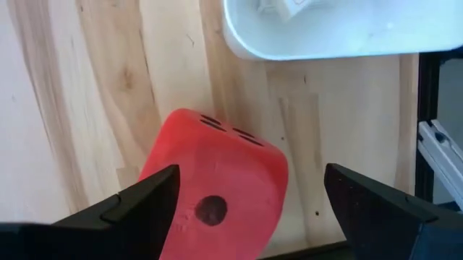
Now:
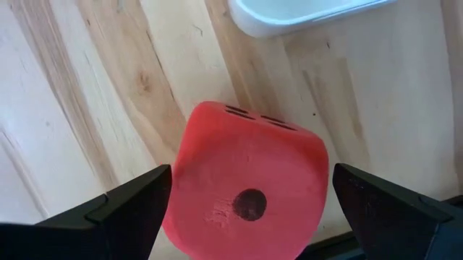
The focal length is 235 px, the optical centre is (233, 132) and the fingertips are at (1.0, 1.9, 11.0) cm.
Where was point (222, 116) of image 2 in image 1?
[196, 125]
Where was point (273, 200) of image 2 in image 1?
[234, 208]
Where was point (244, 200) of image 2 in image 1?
[207, 205]
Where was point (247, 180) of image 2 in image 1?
[212, 187]
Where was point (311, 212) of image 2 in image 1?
[267, 224]
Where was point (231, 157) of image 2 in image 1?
[199, 166]
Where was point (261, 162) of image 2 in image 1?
[227, 175]
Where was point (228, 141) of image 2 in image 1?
[199, 151]
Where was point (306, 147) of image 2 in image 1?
[271, 163]
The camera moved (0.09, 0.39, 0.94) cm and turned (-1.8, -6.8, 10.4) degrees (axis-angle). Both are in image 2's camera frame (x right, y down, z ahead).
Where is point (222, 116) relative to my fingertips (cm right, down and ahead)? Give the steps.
Same point in image 1: (196, 125)
Lens distortion: small
Corrected for the turn = (196, 125) rotated by (1.8, 6.8, -10.4) degrees = (223, 122)
Parallax in y = 122 - 116 = 6 px, too small to triangulate
Depth by eye ≈ 10.9 cm
Right of the camera = (x - centre x) × depth / focal length = (222 - 233) × 10.9 / 235 = -0.5 cm
Down from the camera = (y - centre y) × depth / focal length = (116 - 132) × 10.9 / 235 = -0.7 cm
From the fingertips = (right, down, depth) - fingertips = (-0.5, -0.7, 10.9) - (1.0, 1.9, 11.0) = (-1.5, -2.6, -0.1) cm
Between the fingers? no
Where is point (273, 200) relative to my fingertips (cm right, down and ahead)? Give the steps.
Same point in image 1: (234, 208)
Lens distortion: small
Corrected for the turn = (234, 208) rotated by (1.8, 6.8, -10.4) degrees = (275, 197)
Parallax in y = 197 - 200 = -3 px, too small to triangulate
Depth by eye ≈ 10.9 cm
Right of the camera = (x - centre x) × depth / focal length = (273 - 233) × 10.9 / 235 = 1.9 cm
Down from the camera = (y - centre y) × depth / focal length = (200 - 132) × 10.9 / 235 = 3.2 cm
From the fingertips = (right, down, depth) - fingertips = (1.9, 3.2, 10.9) - (1.0, 1.9, 11.0) = (0.9, 1.3, -0.1) cm
Between the fingers? maybe
